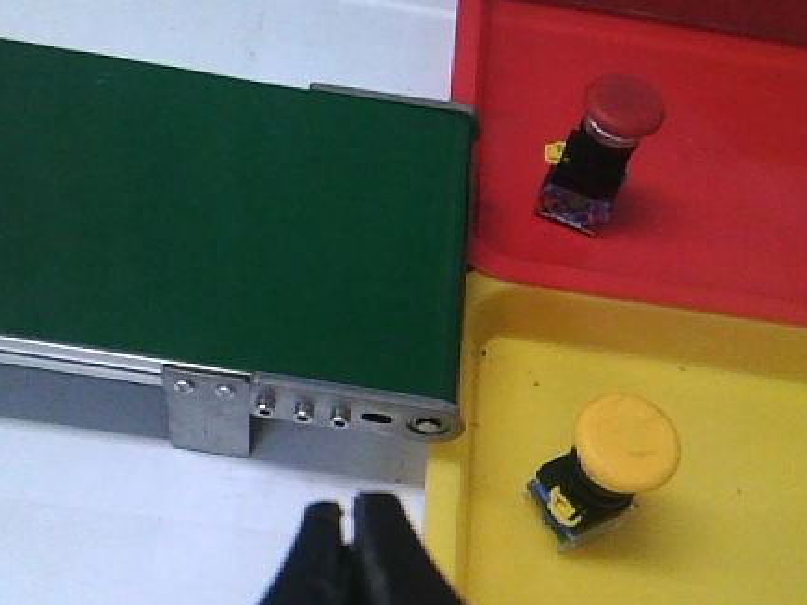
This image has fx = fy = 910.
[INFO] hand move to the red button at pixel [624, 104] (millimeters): right by 120, up by 17, forward by 323
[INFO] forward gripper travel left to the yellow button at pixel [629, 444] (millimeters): 192
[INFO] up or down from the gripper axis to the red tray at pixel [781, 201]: down
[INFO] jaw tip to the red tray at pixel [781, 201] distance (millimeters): 449
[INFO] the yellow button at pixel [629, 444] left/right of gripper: right
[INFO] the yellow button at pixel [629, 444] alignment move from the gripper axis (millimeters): right by 97, down by 84
